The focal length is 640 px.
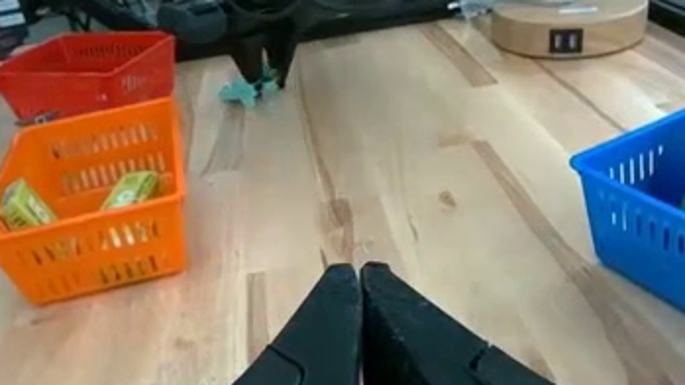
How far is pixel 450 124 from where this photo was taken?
1.624 feet

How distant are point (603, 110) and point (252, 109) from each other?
0.289m

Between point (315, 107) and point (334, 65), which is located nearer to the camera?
point (315, 107)

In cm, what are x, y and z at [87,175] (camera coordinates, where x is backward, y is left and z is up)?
(-45.7, 18.7, 1.2)

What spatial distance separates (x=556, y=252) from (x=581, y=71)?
0.863 ft

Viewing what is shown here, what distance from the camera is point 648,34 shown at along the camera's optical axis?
614 mm

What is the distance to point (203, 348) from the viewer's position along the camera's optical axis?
312 millimetres

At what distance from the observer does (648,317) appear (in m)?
0.299

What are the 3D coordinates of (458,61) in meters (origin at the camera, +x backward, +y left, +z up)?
(-0.609, -0.109, 0.124)

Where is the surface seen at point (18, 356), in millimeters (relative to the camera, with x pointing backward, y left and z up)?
(-322, 169, -86)

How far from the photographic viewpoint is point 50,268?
33.8 centimetres

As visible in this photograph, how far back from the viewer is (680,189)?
0.326m

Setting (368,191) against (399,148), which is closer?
(368,191)

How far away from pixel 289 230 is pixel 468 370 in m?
0.327

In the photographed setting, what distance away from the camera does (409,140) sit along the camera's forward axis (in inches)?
18.92

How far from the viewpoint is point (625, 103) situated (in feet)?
1.617

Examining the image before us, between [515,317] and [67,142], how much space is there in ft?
1.069

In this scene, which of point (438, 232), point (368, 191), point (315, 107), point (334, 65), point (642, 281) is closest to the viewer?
point (642, 281)

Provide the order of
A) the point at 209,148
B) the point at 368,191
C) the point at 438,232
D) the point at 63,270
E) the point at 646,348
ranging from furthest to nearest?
the point at 209,148, the point at 368,191, the point at 438,232, the point at 63,270, the point at 646,348

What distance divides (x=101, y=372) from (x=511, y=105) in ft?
1.190

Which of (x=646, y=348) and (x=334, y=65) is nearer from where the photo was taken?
(x=646, y=348)

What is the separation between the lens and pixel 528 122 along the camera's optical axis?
0.483 metres

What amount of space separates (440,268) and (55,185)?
0.283 meters
